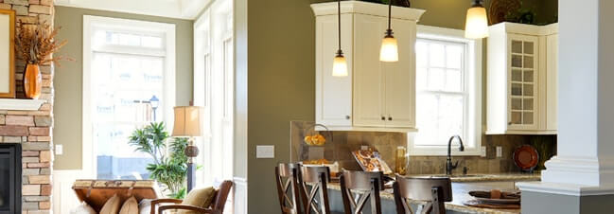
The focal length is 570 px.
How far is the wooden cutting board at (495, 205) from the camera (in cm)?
283.8
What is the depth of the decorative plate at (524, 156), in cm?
627.0
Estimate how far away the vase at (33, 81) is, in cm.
553.1
